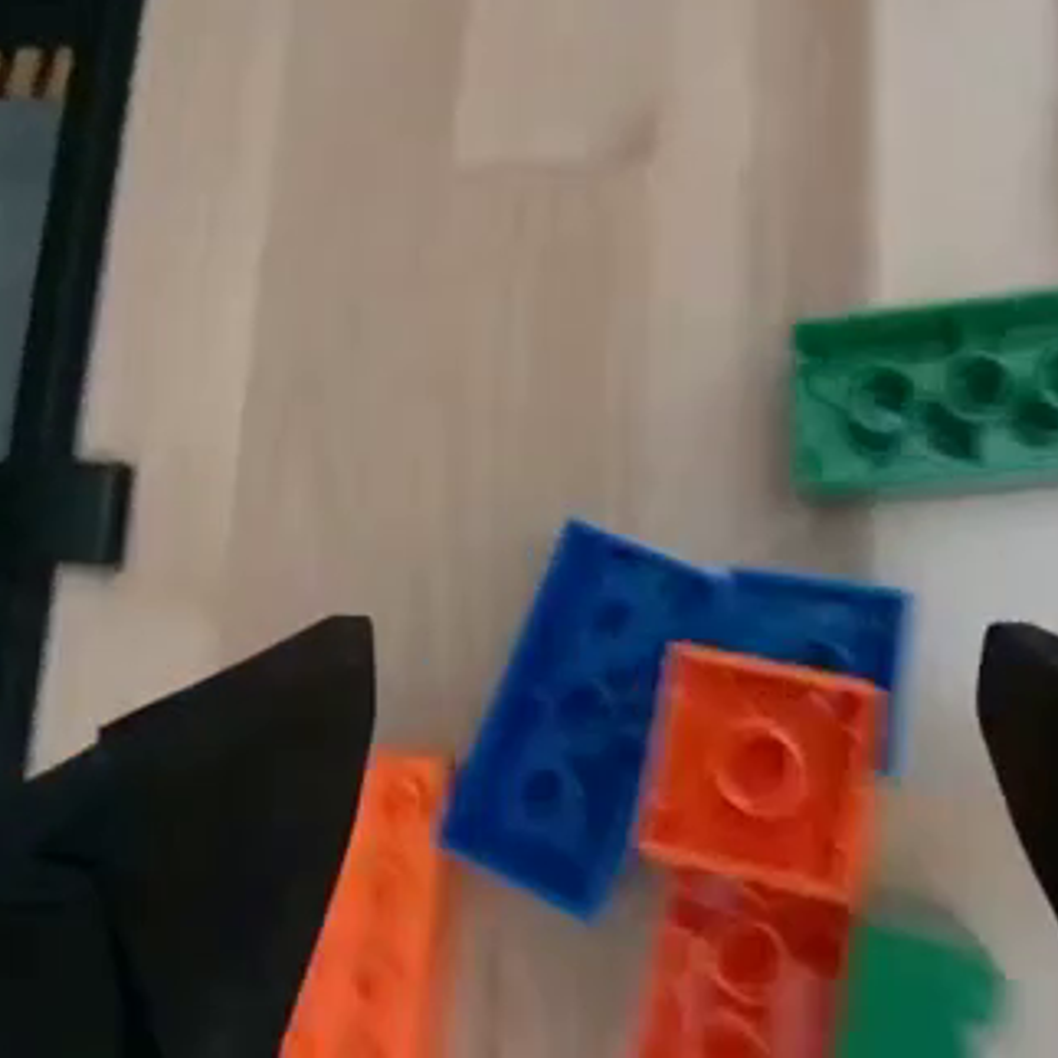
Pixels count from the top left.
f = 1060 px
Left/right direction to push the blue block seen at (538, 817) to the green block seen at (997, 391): right.
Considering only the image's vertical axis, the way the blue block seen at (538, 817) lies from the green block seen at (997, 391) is down.
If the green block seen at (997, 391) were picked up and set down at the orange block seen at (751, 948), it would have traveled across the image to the left.
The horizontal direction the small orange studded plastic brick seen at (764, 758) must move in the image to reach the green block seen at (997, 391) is right.
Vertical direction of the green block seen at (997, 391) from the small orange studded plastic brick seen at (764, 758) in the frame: up
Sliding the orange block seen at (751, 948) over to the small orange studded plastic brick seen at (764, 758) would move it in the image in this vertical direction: up.
